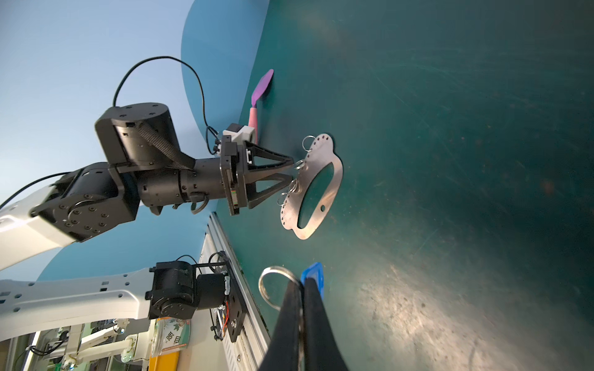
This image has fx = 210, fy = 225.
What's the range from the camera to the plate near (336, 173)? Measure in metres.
0.263 metres
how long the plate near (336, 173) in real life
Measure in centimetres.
12.8 centimetres
